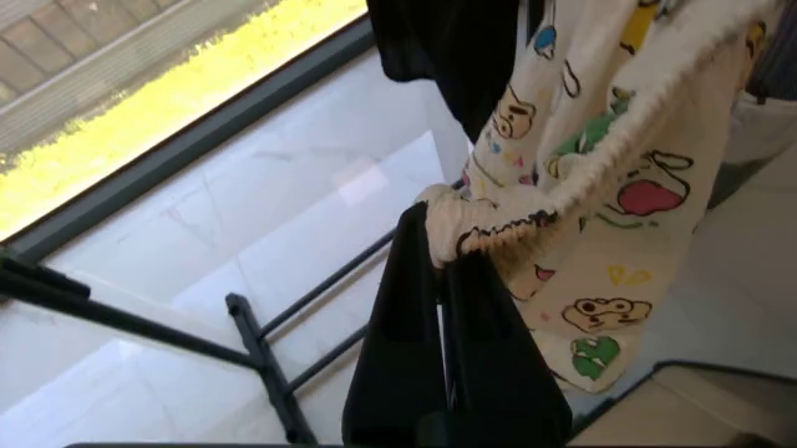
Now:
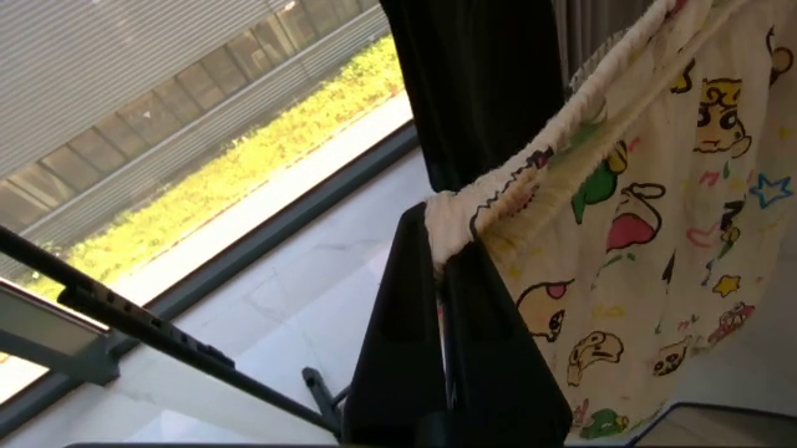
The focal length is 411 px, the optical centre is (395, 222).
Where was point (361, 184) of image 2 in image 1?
[316, 81]
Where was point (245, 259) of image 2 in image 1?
[171, 165]
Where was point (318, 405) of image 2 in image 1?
[242, 337]
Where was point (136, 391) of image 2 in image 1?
[36, 313]
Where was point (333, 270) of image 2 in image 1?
[274, 183]
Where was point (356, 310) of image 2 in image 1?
[297, 231]
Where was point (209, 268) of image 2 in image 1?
[126, 173]
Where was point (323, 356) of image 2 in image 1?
[253, 283]
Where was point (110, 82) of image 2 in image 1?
out of view
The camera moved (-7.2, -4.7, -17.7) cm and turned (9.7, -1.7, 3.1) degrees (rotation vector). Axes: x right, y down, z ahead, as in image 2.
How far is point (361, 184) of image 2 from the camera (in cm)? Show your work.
Match in image 1: (316, 81)
Lens distortion: small
Corrected for the turn = (316, 81) rotated by (-9.7, 1.7, -3.1) degrees = (326, 160)
Parallax in x = 326 - 361 = -35 px
Pixels from centre = 326 - 395 = -69 px
Depth = (focal length * move right - pixels from centre * move ahead) / parallax = (411 * (-7.2) - (-69) * (-17.7)) / (-35) = (-2959.2 - 1221.3) / (-35) = -4180.5 / (-35) = 119.4 cm
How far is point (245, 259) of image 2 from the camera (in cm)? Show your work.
Match in image 1: (171, 165)
Lens distortion: small
Corrected for the turn = (171, 165) rotated by (-9.7, 1.7, -3.1) degrees = (187, 247)
Parallax in x = 187 - 245 = -58 px
Pixels from centre = 187 - 395 = -208 px
Depth = (focal length * move right - pixels from centre * move ahead) / parallax = (411 * (-7.2) - (-208) * (-17.7)) / (-58) = (-2959.2 - 3681.6) / (-58) = -6640.8 / (-58) = 114.5 cm
